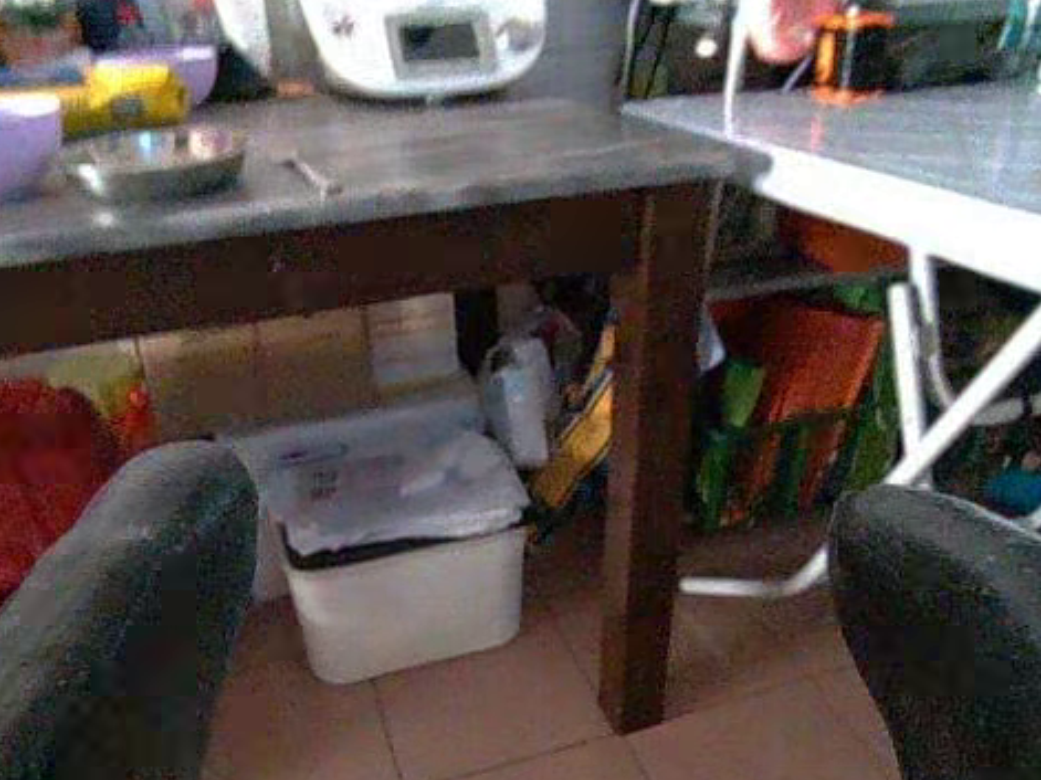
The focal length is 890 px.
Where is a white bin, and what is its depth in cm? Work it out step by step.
Pixel: (363, 597)
Edges: (300, 625), (521, 592)
Size in pixels = sqrt((521 - 300)^2 + (625 - 592)^2) = 223 px
Physical size ≈ 29.5 cm
Depth = focal length * physical size / size in pixels = 890 * 29.5 / 223 = 117.7 cm
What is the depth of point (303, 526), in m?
1.112
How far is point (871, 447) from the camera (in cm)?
134.9
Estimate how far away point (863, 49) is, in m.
0.959
